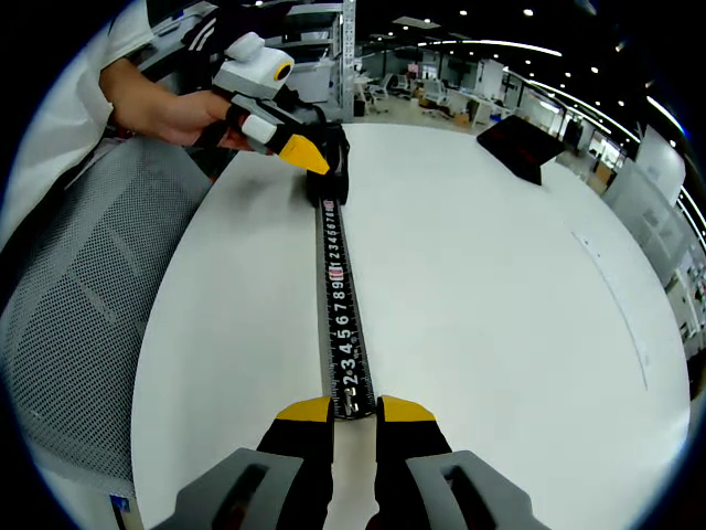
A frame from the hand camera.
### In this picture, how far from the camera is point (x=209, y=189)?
31.5 centimetres.

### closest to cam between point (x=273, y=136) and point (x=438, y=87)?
That's point (x=273, y=136).

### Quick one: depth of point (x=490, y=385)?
About 13.1 centimetres from the camera.

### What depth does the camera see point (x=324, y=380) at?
13.7 centimetres, roughly.

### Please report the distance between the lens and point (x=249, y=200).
27.1 centimetres or so.

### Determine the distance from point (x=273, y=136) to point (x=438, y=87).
Roughly 498.9 centimetres.

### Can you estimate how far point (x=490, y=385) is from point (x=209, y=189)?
Roughly 44.9 centimetres.

